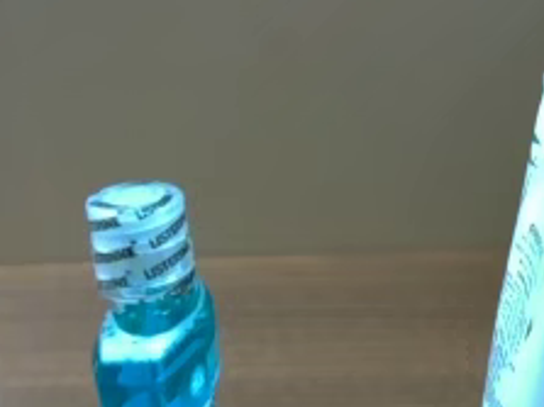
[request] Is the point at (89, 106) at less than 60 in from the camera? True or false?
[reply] True
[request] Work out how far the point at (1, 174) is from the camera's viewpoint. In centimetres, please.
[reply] About 62.9 cm
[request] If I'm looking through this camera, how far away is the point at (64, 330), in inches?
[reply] About 21.7 in
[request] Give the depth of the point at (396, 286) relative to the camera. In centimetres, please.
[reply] About 56.8 cm
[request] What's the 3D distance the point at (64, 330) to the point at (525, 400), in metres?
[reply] About 0.400 m
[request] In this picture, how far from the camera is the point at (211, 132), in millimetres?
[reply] About 603 mm
